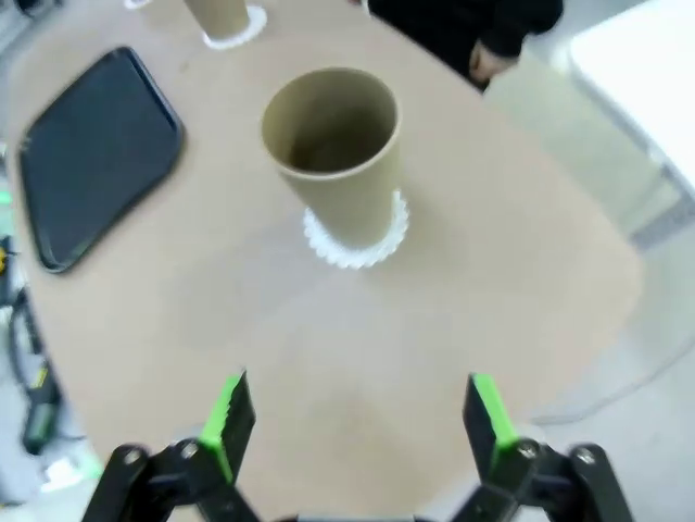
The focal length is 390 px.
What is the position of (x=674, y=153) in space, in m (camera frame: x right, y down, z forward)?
(0.404, -0.149, 0.354)

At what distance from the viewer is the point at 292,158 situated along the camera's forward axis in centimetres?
27.6

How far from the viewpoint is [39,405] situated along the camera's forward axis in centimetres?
48.6

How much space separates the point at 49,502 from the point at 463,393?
0.672m

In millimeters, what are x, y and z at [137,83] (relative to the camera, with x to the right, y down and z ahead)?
(-308, -277, 469)

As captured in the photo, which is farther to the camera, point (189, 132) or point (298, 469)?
point (189, 132)

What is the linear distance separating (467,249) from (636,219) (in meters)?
1.238

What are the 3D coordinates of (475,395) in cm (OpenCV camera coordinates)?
(4.2, 4.1, 12.4)

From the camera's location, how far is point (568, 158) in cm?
122.5

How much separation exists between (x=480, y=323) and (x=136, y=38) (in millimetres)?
668

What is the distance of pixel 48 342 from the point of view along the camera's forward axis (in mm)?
389

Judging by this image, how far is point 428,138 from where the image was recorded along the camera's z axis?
1.263 feet

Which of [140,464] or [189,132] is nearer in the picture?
[140,464]

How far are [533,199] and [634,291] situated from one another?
0.141m

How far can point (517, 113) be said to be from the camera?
1.298 metres

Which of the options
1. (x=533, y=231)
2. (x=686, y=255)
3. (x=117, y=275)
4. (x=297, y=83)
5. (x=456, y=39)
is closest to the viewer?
(x=297, y=83)

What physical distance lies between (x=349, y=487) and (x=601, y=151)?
57.18 inches

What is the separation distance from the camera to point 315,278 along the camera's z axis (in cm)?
36.3

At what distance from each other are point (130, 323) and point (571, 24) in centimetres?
191.1

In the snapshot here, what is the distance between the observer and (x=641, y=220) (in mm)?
1149

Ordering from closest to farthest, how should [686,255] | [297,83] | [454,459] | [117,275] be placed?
1. [297,83]
2. [454,459]
3. [117,275]
4. [686,255]

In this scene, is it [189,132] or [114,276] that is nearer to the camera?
[114,276]

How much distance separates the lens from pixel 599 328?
0.316 meters
